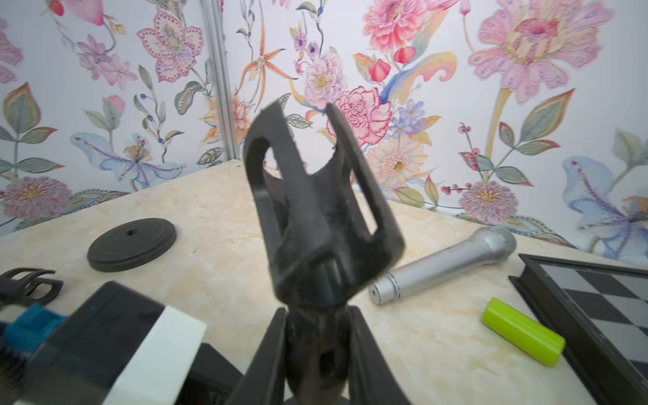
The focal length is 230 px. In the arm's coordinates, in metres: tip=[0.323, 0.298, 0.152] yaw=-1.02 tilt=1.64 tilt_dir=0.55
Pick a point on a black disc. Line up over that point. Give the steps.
Black disc: at (140, 239)
Going straight down, the gripper lands: below the picture
Error right in the picture ≈ -0.273 m
Error up in the picture ≈ 0.228 m
Picture right, in the arm's axes = (cos(yaw), sin(yaw)) = (cos(-1.02), sin(-1.02)) = (0.523, -0.852)
Picture up, in the arm's axes = (-sin(yaw), cos(yaw)) = (0.852, 0.523)
Move = error right * picture right + error up * picture up = -0.273 * (0.523, -0.852) + 0.228 * (0.852, 0.523) = (0.051, 0.352) m
New position = tip + move = (0.323, 0.298) + (0.051, 0.352) = (0.374, 0.650) m
Distance to move = sqrt(0.051^2 + 0.352^2) = 0.356 m
Lined up before the move (within 0.02 m)? 0.356 >= 0.02, so no
